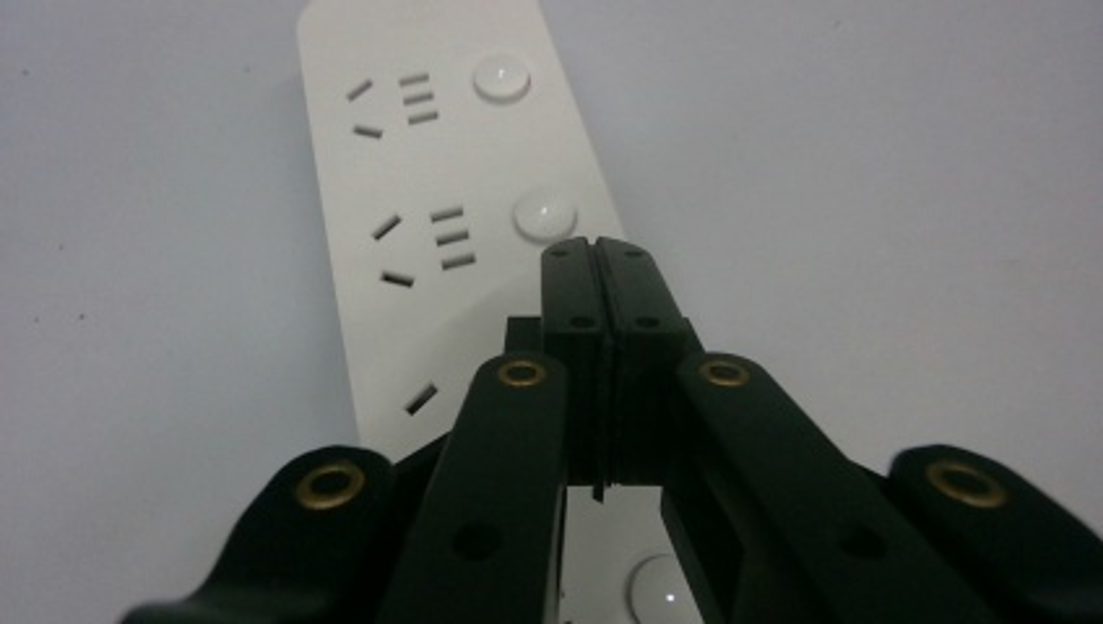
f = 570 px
**Give a pixel on the power strip, and its distance along the optical axis in m.**
(417, 196), 0.134 m

